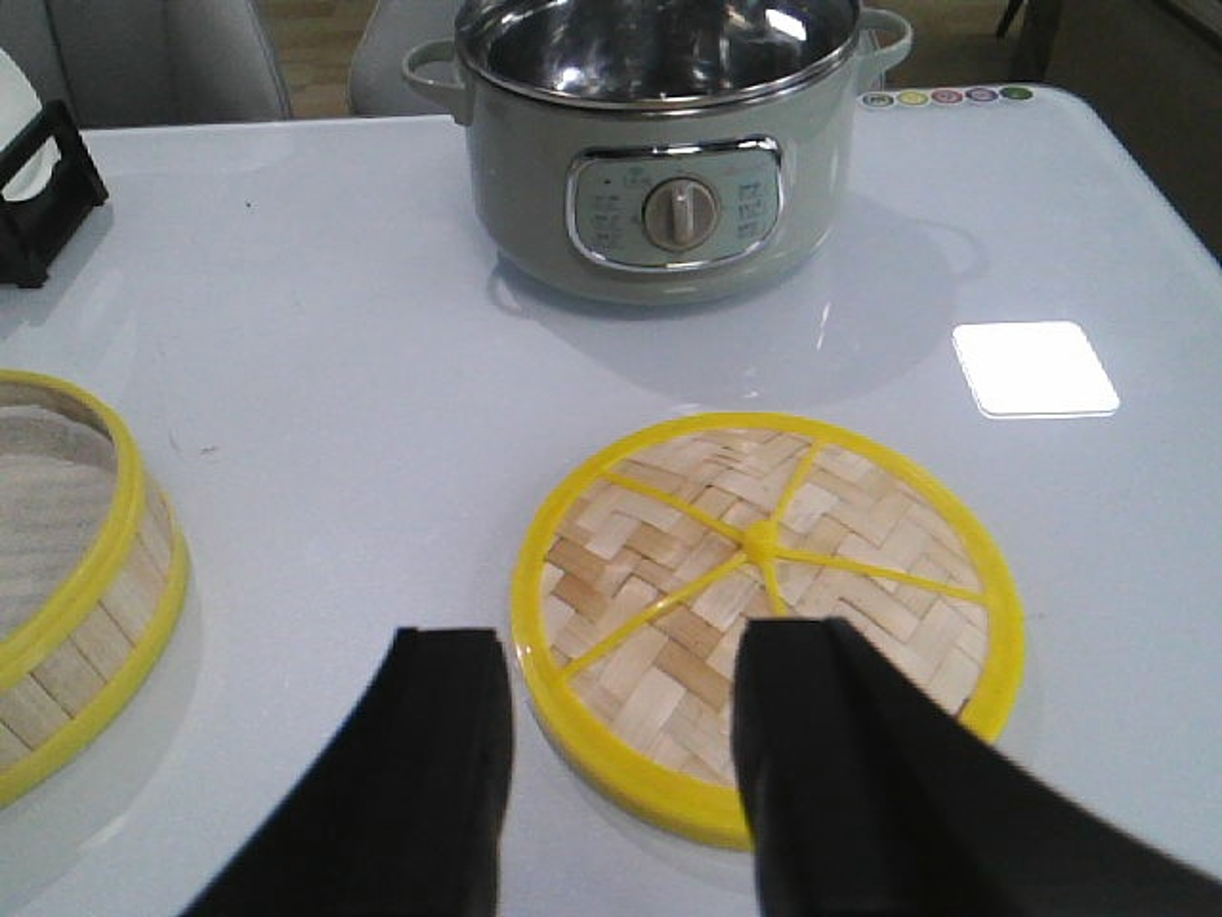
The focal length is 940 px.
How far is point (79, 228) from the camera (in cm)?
68.8
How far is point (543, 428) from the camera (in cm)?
52.2
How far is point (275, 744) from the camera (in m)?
0.394
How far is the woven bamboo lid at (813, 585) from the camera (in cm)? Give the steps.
True size ≈ 21.9 cm
Edges: (537, 708), (972, 515)
Size in pixels = √((972 - 537)² + (708 - 515)²) = 476 px
Depth = focal length · true size / size in pixels = 940 · 21.9 / 476 = 43.2 cm
